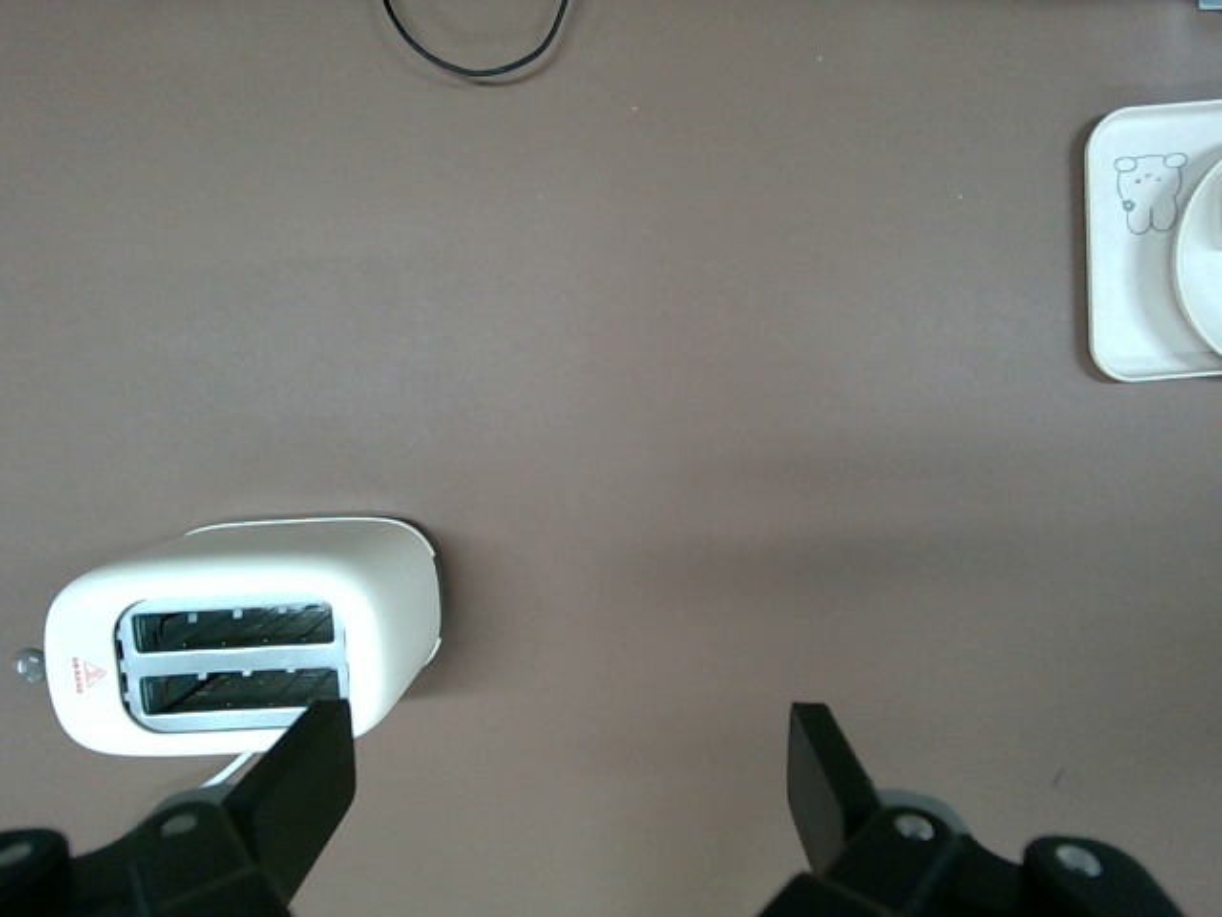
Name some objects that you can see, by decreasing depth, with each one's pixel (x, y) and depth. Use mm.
1. white rectangular tray: [1142, 165]; 604 mm
2. white toaster: [214, 639]; 504 mm

